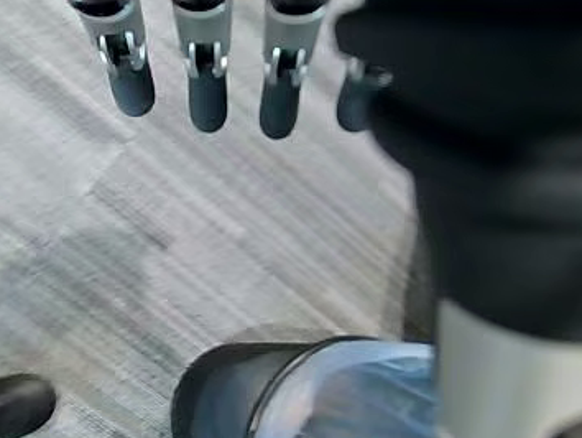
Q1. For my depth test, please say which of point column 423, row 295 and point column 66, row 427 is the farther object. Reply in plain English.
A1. It's point column 423, row 295.

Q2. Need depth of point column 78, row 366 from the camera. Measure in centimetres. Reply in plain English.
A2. Estimated at 54.3 centimetres.

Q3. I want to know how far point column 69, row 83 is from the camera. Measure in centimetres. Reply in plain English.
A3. The camera is 57.0 centimetres from point column 69, row 83.

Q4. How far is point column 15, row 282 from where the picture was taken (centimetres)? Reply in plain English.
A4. It's roughly 52.9 centimetres from the lens.

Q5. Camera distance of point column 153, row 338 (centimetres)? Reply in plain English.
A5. The depth is 57.5 centimetres.

